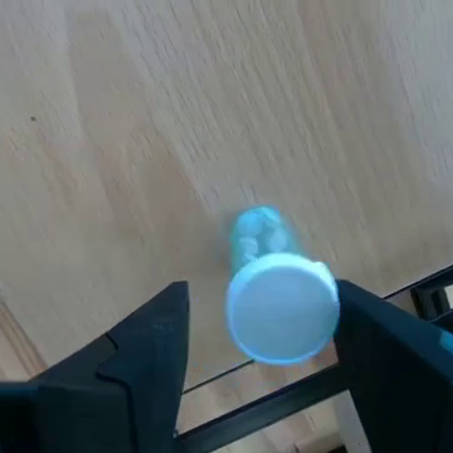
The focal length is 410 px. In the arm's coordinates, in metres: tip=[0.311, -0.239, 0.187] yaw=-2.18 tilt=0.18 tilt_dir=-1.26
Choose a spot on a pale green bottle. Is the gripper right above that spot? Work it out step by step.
Pale green bottle: at (276, 292)
Going straight down, the gripper lands at: (266, 295)
Offset right in the image ~ -0.001 m
Offset up in the image ~ 0.009 m
Image right, in the arm's axes = (cos(yaw), sin(yaw)) = (cos(-2.18), sin(-2.18)) = (-0.572, -0.820)
Image up, in the arm's axes = (-sin(yaw), cos(yaw)) = (0.820, -0.572)
Move = offset right * image right + offset up * image up = -0.001 * (-0.572, -0.820) + 0.009 * (0.820, -0.572) = (0.008, -0.004) m
Goal = tip + move = (0.311, -0.239) + (0.008, -0.004) = (0.319, -0.243) m
Distance to move = sqrt(0.008**2 + (-0.004)**2) = 0.009 m
Lined up (within 0.02 m)? 0.009 < 0.02, so yes
